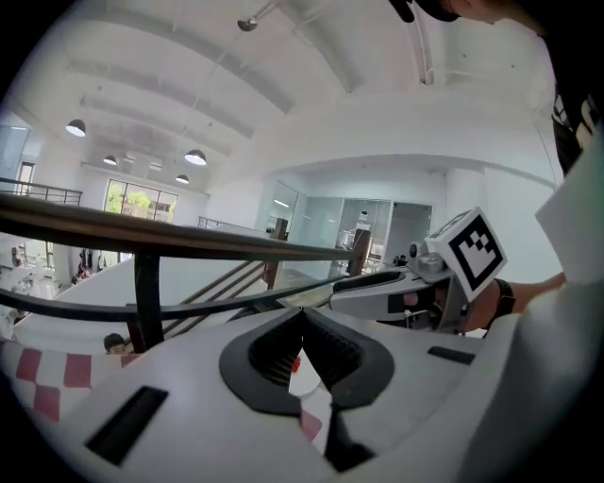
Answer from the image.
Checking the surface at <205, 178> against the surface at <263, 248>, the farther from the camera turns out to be the surface at <205, 178>.
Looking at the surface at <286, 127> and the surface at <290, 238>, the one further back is the surface at <290, 238>.
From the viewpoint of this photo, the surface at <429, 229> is 8.0 feet away.
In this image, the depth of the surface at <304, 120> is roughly 7.3 feet.
